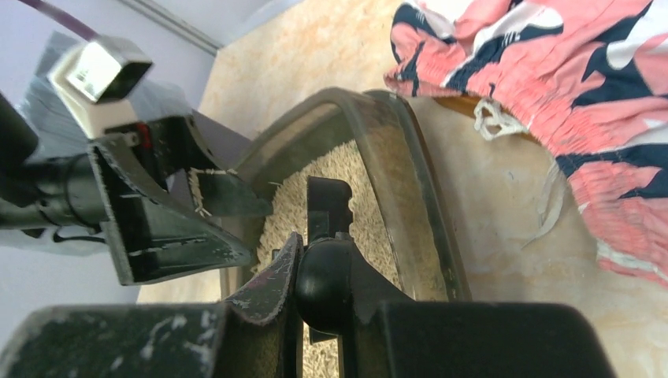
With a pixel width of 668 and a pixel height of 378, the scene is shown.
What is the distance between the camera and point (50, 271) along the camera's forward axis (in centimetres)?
73.7

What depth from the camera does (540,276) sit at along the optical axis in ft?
0.800

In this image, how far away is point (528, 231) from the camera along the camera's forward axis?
25.8 cm

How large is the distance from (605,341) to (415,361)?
0.821ft

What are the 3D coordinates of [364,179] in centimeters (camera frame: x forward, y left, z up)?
(37.4, -3.3, 1.3)

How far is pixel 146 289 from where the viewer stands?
78.6 cm

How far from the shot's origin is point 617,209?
175 millimetres

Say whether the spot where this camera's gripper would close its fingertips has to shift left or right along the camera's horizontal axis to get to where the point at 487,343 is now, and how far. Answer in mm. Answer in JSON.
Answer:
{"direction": "right", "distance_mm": 19}

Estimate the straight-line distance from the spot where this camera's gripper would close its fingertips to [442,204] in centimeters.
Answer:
12.9

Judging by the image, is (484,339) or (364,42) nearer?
(484,339)

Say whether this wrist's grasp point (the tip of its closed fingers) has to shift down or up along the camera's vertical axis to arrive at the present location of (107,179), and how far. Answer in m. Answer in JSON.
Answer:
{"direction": "up", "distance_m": 0.028}

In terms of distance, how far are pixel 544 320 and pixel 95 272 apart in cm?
97.5

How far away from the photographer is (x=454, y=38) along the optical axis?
27.7cm

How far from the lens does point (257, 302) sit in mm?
76

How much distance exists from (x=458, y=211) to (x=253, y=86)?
20.60 inches

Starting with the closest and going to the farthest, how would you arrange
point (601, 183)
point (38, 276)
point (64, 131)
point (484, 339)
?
1. point (484, 339)
2. point (601, 183)
3. point (64, 131)
4. point (38, 276)

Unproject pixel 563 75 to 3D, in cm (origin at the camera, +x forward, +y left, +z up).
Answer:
(20.7, -14.1, 7.1)

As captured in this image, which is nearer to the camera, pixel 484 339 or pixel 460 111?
pixel 484 339

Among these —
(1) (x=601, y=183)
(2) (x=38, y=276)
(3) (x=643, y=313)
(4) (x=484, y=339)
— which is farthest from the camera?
(2) (x=38, y=276)

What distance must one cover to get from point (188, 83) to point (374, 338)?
100.7cm

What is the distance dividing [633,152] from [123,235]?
0.297 metres

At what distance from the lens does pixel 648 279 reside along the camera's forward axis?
0.185 metres

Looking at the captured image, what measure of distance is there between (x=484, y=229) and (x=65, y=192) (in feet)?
1.068

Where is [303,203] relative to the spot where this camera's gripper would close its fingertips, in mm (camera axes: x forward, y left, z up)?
(275, 34, 5)

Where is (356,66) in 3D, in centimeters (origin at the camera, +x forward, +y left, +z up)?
(46.6, -3.0, 17.1)

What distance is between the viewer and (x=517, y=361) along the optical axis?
0.031 meters

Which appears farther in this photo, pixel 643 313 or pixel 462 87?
pixel 462 87
